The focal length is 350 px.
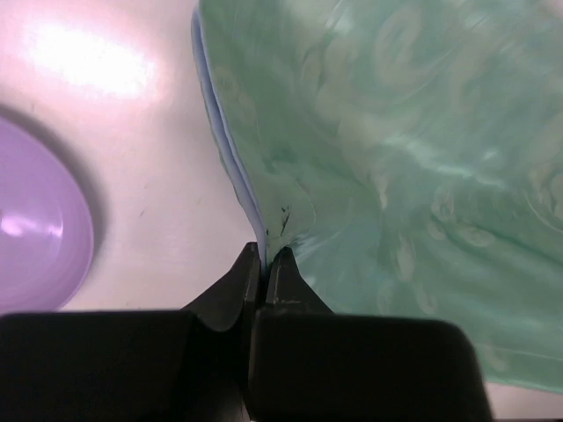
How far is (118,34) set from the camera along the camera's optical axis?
0.850 feet

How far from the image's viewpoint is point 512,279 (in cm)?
34.5

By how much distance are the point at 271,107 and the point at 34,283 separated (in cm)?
26.2

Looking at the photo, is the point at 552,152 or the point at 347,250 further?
the point at 552,152

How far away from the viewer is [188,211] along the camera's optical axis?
32.3 centimetres

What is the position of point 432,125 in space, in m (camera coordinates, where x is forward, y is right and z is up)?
(0.330, 0.145, 0.085)

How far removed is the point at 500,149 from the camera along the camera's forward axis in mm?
342

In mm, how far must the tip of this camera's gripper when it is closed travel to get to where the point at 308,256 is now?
115

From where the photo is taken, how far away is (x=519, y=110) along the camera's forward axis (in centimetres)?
33.0

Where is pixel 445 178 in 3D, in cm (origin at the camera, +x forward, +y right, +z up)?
(34.4, 16.4, 3.6)

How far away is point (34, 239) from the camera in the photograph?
296 mm

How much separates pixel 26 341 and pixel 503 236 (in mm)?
403

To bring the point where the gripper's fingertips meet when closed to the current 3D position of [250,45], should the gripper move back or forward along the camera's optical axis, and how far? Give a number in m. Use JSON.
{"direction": "forward", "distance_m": 0.124}

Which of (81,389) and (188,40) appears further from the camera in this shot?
(188,40)

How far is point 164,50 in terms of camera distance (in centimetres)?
27.0

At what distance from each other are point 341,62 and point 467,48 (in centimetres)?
11.9

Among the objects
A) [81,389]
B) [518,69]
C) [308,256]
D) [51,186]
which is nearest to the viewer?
[81,389]

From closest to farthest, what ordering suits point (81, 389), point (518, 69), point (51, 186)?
point (81, 389), point (51, 186), point (518, 69)

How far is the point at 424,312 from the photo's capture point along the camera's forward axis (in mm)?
328

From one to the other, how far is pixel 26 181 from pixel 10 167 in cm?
1.5

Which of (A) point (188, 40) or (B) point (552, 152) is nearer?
(A) point (188, 40)

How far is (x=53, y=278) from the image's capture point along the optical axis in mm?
307

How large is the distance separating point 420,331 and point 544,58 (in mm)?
392

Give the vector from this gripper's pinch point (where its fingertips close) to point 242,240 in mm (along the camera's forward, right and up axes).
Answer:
(197, -33, -10)

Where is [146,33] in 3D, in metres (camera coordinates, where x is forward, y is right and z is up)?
(0.263, -0.104, 0.139)

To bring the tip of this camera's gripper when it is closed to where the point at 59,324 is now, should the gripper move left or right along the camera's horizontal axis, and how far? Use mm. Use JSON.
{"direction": "left", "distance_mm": 16}

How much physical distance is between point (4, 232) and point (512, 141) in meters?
0.47
